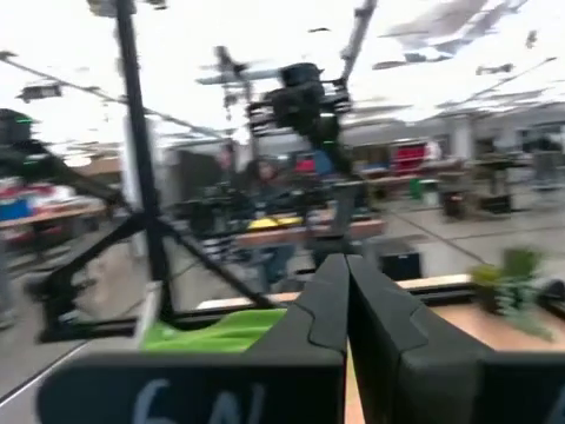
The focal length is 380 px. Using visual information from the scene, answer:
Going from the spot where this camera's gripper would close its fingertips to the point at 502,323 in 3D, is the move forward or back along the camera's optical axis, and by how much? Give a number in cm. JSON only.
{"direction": "forward", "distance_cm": 51.3}

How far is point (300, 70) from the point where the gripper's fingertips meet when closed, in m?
0.605

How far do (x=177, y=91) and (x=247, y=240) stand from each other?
2.979 m

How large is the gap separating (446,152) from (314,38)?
2491 millimetres

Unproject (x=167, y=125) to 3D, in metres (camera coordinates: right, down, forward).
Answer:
(-1.302, -0.992, 4.497)

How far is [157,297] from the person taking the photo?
31.12 inches

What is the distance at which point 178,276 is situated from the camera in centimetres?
82.2

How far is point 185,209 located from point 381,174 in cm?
314.2

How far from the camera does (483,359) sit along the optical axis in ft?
0.118

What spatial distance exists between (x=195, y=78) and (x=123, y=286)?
2347mm

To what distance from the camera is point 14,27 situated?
159.43 inches

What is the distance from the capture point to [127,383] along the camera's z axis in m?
0.036

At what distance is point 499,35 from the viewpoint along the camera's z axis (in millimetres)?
4524

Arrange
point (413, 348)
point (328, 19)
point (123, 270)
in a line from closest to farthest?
point (413, 348) → point (328, 19) → point (123, 270)

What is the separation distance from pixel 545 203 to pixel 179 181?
184.24 inches

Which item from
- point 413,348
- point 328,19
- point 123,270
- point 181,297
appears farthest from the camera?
point 123,270

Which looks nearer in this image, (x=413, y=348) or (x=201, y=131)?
(x=413, y=348)

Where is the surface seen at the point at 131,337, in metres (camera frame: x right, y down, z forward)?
(-0.310, 0.259, 0.813)

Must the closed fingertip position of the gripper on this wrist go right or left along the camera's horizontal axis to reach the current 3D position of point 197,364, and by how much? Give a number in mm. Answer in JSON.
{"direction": "left", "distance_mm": 28}

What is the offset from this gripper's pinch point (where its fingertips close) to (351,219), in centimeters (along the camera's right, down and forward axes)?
(14.6, -0.1, 79.5)

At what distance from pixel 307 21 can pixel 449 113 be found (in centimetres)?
243.4

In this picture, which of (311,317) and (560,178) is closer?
(311,317)

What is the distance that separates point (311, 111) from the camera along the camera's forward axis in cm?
61.0

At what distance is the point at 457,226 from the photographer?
15.635 ft

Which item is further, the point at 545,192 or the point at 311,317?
the point at 545,192

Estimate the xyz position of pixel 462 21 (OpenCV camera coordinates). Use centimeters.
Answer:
(217.3, -230.2, 442.1)

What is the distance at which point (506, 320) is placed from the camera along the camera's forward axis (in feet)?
2.058
